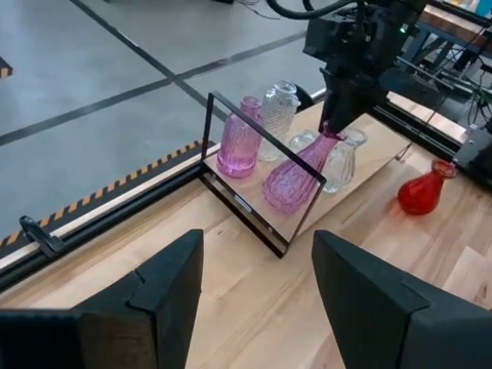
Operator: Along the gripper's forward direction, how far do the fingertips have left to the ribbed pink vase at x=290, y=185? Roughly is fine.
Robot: 35 cm.
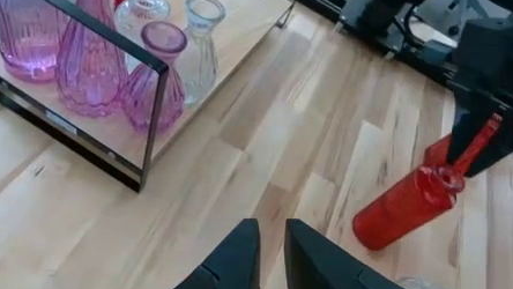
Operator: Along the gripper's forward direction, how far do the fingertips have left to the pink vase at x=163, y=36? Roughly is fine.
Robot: 22 cm.
